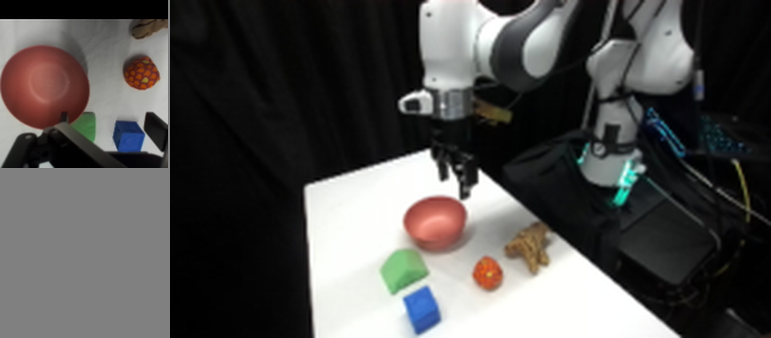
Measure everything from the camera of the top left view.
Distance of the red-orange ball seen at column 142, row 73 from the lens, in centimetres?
28.9cm
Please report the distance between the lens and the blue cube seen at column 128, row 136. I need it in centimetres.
32.9cm
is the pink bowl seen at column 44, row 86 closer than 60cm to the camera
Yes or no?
yes
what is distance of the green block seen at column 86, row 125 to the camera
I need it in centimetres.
34.0cm
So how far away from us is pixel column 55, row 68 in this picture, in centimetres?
32.6cm
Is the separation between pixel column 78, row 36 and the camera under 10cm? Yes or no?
no
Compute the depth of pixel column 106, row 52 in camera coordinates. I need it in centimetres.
32.6cm
